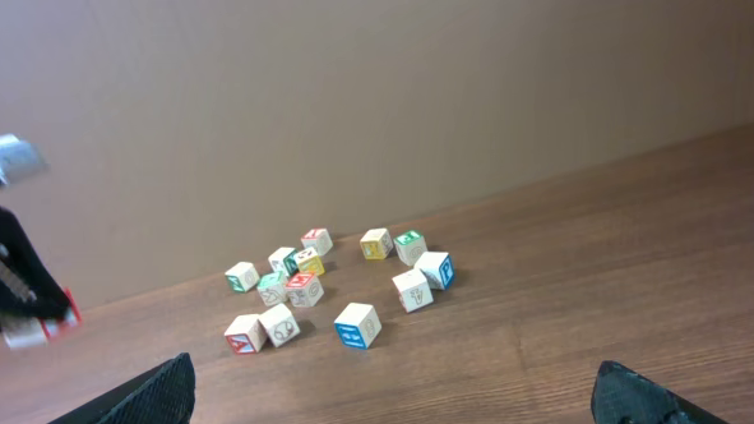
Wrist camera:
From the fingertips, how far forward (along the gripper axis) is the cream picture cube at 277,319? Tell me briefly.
Roughly 28.5 cm ahead of the tips.
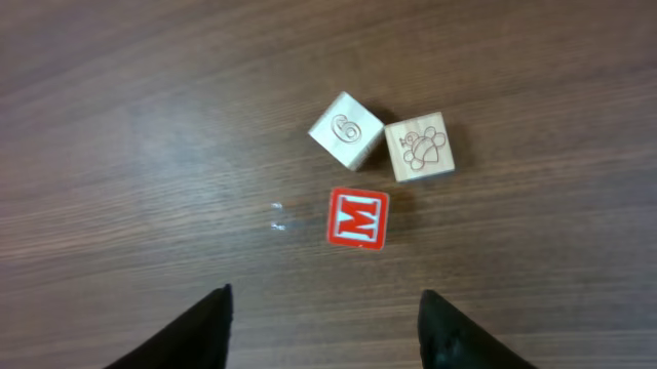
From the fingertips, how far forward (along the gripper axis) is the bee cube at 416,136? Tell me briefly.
Roughly 9.4 cm ahead of the tips.
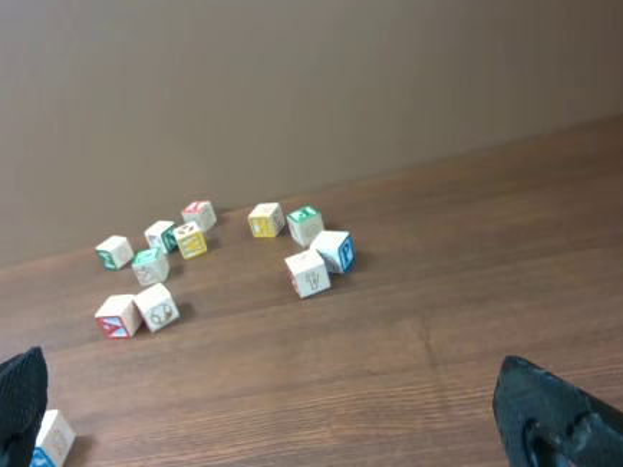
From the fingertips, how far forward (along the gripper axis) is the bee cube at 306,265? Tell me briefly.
Roughly 29.3 cm ahead of the tips.
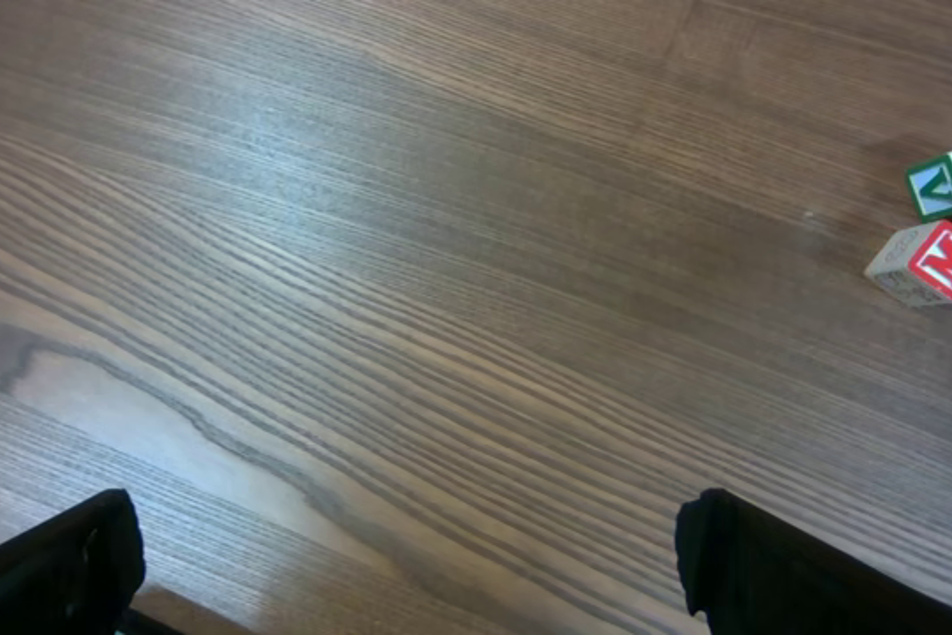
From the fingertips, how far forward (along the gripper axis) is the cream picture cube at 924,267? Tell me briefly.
Roughly 18.8 cm ahead of the tips.
